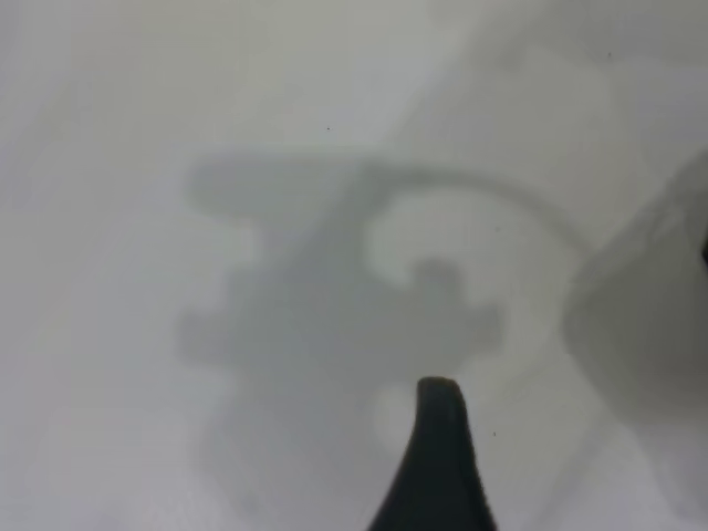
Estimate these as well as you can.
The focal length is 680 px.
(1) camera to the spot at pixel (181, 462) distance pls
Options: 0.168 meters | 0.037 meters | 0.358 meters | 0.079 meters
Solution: 0.358 meters
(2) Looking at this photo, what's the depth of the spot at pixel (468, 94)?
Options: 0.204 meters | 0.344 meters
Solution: 0.344 meters
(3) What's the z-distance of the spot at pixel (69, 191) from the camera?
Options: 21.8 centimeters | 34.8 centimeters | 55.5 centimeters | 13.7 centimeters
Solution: 34.8 centimeters
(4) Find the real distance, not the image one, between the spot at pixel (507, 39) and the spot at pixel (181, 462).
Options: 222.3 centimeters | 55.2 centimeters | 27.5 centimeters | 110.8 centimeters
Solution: 27.5 centimeters
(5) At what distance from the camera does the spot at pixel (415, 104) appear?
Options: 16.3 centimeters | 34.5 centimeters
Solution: 34.5 centimeters
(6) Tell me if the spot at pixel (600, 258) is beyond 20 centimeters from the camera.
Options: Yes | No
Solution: Yes
